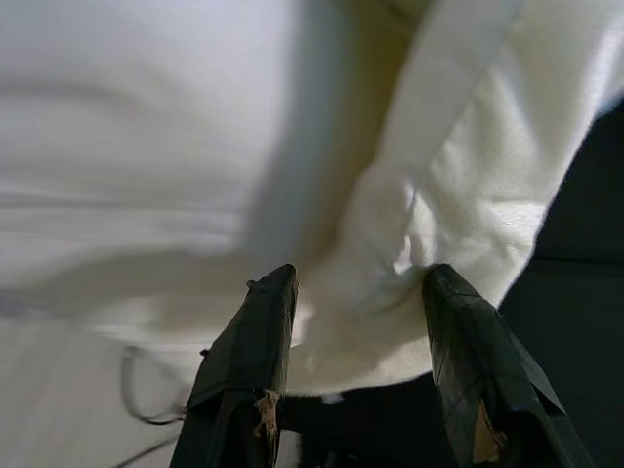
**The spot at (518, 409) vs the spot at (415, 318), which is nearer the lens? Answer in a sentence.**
Between the spot at (415, 318) and the spot at (518, 409), the nearer to the camera turns out to be the spot at (518, 409).

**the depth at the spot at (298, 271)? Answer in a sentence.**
The camera is separated from the spot at (298, 271) by 118 millimeters.

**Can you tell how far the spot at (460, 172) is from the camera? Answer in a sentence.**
Seen from the camera, the spot at (460, 172) lies at a depth of 85 millimeters.

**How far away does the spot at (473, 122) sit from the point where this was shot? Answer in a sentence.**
The spot at (473, 122) lies at roughly 80 millimeters from the camera.

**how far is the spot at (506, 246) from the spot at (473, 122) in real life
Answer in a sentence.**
The spot at (506, 246) lies at a distance from the spot at (473, 122) of about 34 millimeters.

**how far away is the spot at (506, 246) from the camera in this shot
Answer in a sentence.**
Along the camera's viewing axis, the spot at (506, 246) is 96 millimeters out.

